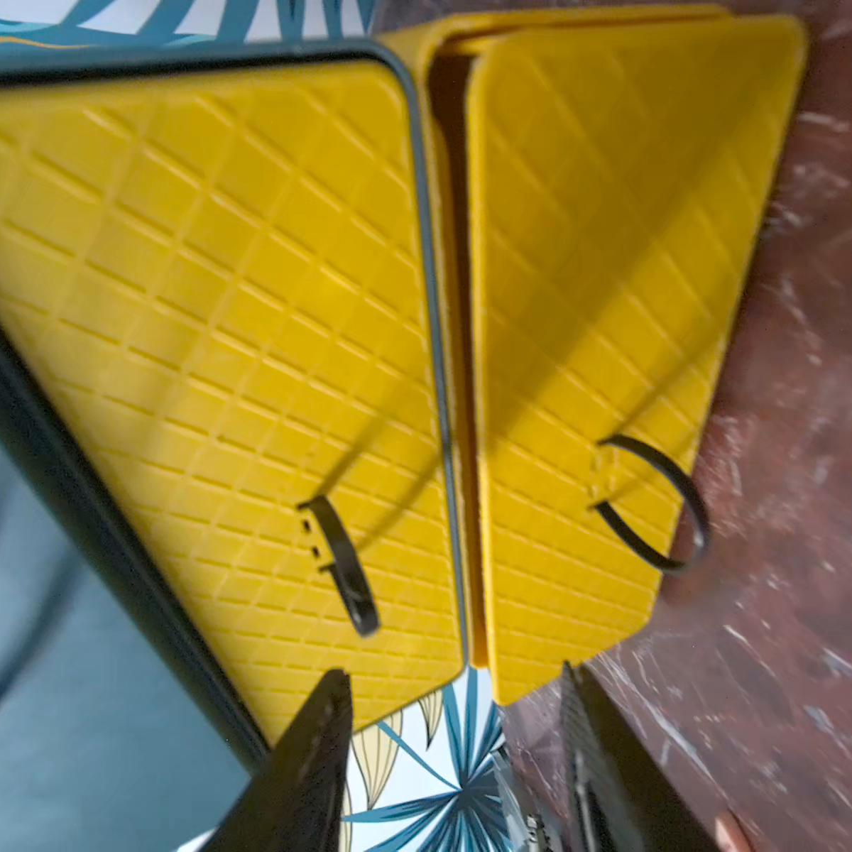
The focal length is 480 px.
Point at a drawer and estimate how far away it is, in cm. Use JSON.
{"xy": [177, 223], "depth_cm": 7.6}
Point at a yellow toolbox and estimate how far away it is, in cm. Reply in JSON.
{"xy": [324, 303], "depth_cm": 9.2}
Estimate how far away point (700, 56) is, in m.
0.082
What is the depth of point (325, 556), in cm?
12.4
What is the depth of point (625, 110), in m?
0.082
